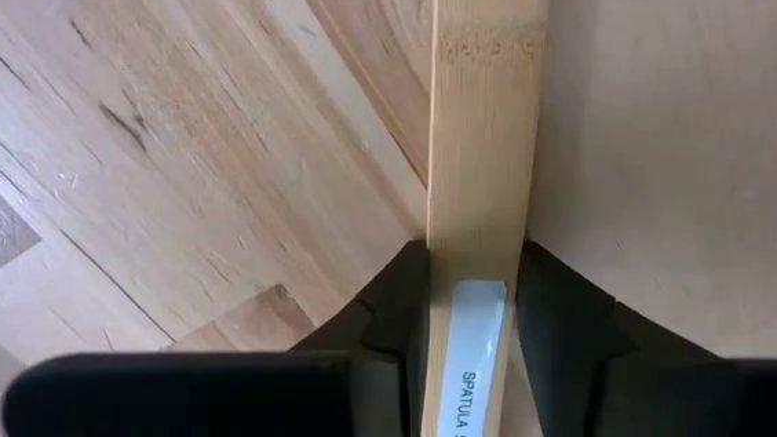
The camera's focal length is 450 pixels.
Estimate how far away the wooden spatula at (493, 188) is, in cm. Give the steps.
Real size ≈ 2.0 cm
Edges: (428, 187), (529, 189)
Size in the image = √((529 - 428)² + (189 - 187)²) = 101 px
Depth = focal length × real size / size in the image = 450 × 2.0 / 101 = 8.9 cm
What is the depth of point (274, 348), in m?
0.11
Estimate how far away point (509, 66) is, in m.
0.08
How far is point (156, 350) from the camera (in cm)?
10.9
